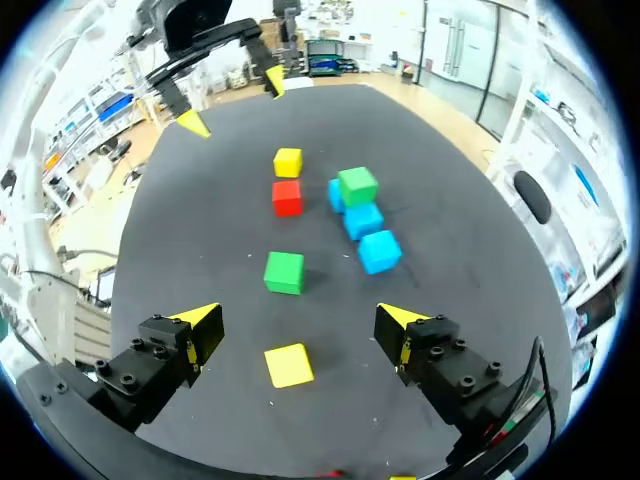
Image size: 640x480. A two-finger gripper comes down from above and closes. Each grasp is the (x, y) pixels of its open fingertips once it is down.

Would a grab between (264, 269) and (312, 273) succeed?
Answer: Yes

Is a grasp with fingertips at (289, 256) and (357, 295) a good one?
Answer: No

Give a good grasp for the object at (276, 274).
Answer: [[260, 274], [314, 281]]

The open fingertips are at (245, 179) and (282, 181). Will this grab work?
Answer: No

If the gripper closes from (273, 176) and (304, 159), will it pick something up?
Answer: Yes

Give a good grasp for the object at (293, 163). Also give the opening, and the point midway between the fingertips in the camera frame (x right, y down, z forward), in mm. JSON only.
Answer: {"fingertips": [[271, 166], [307, 168]], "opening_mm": 54, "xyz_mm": [-25, -97, 298]}

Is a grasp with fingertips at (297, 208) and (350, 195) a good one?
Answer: No

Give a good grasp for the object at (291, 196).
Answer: [[267, 205], [309, 200]]

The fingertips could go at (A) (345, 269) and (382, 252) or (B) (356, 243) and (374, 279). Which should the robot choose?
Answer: B

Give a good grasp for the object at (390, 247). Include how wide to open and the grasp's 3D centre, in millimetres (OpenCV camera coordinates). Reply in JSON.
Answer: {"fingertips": [[345, 261], [404, 252]], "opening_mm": 67, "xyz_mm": [72, 24, 210]}

